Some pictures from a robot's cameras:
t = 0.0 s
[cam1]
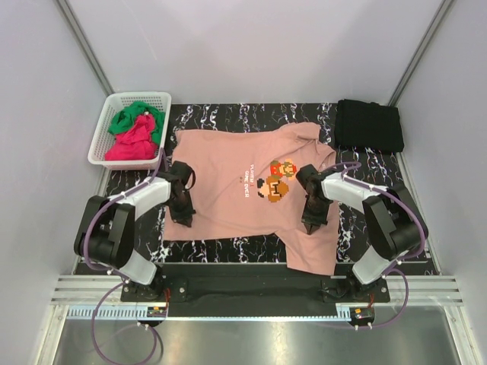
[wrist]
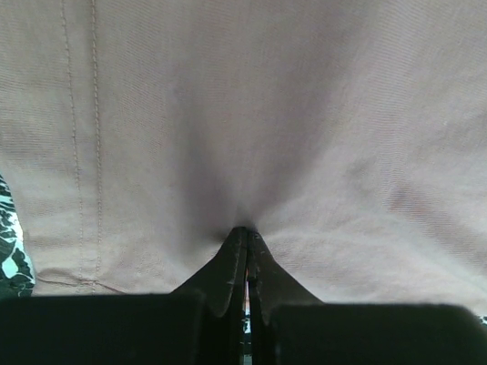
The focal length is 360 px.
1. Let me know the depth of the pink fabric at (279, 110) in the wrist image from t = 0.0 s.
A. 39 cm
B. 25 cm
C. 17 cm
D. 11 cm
D
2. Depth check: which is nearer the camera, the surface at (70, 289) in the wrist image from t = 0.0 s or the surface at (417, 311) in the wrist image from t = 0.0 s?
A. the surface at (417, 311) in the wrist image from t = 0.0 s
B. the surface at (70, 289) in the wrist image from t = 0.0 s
A
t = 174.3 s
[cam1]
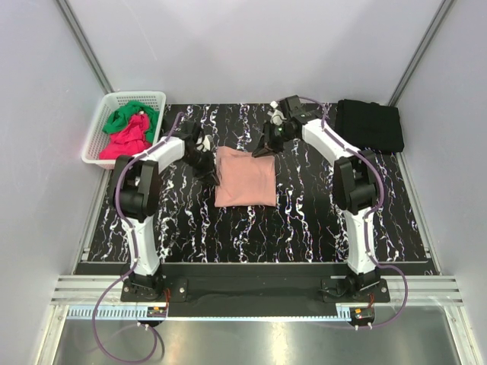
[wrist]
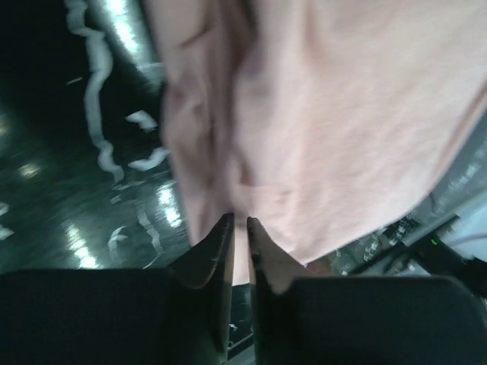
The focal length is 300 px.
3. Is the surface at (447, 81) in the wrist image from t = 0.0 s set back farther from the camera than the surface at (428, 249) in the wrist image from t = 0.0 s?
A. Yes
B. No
B
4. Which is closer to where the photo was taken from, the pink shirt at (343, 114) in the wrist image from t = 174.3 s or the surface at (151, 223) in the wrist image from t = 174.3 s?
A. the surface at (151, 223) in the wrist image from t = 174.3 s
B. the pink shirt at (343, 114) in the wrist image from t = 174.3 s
B
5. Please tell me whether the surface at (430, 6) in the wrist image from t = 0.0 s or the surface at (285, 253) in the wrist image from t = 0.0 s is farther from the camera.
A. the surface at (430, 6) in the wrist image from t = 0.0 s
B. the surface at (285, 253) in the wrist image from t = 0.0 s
B
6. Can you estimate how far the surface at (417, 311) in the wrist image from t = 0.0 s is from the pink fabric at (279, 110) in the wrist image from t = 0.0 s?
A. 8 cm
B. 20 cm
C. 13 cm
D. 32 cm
A
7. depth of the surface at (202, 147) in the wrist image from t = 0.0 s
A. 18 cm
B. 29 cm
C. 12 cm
C
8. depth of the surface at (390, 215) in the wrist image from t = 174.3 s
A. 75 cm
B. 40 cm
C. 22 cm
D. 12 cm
C
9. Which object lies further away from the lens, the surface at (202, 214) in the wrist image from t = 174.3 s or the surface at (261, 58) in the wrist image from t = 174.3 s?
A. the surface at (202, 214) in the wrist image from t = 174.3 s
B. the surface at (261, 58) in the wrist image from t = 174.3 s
A
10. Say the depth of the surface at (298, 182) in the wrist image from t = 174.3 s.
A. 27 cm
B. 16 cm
B
